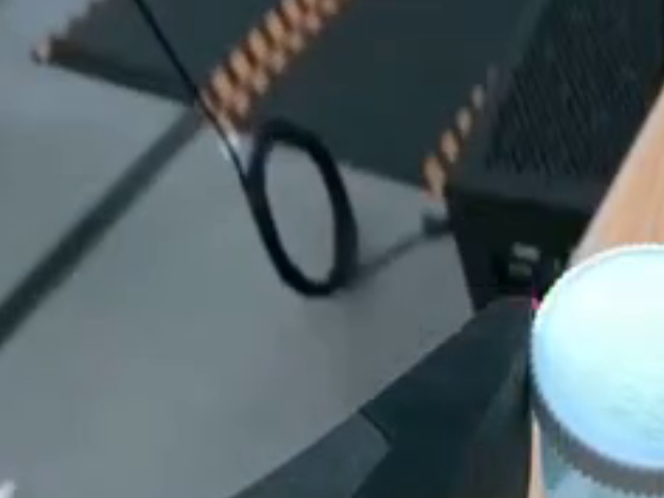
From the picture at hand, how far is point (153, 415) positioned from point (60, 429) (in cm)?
13.9

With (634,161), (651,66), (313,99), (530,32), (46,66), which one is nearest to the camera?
(634,161)

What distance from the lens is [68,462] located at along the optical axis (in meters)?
1.478

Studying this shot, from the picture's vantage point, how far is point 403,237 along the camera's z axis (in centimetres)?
157.1

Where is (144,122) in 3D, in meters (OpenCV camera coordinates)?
(-0.352, -0.251, 1.919)

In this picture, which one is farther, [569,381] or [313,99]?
[313,99]

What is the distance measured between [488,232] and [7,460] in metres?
0.915

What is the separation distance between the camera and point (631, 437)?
0.084 metres

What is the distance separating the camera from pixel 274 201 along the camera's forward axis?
165.8cm

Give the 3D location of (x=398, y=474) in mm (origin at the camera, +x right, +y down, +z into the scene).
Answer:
(5, 16, 68)

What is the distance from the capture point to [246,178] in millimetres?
1352

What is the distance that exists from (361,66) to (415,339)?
2.169 feet

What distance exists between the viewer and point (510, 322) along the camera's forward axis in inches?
3.90

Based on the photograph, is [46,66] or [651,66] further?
[46,66]

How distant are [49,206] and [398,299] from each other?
0.709 metres

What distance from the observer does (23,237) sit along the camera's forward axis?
70.60 inches

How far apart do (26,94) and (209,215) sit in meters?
0.593

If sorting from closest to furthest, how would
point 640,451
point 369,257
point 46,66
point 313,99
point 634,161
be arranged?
point 640,451
point 634,161
point 369,257
point 313,99
point 46,66

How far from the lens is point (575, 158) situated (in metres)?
0.867

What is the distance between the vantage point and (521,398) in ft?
0.295

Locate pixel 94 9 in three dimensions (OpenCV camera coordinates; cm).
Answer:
(-51.5, -54.0, 220.0)

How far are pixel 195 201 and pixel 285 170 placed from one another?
17.6 cm
